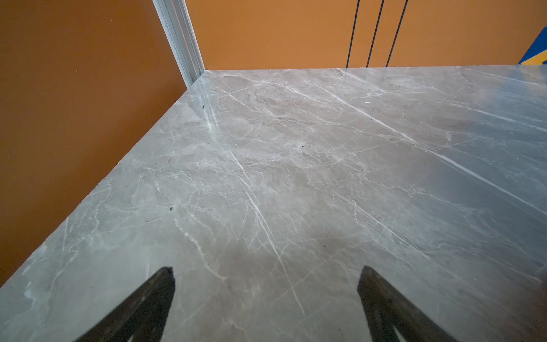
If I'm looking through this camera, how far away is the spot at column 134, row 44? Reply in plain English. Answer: The z-distance from the camera to the spot at column 134, row 44 is 30.7 centimetres.
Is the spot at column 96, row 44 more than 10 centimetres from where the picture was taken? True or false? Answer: true
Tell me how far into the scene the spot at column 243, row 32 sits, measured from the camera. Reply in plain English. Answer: The spot at column 243, row 32 sits 38.7 centimetres from the camera.
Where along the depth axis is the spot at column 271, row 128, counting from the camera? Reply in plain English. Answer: The spot at column 271, row 128 is at a depth of 28.7 centimetres.
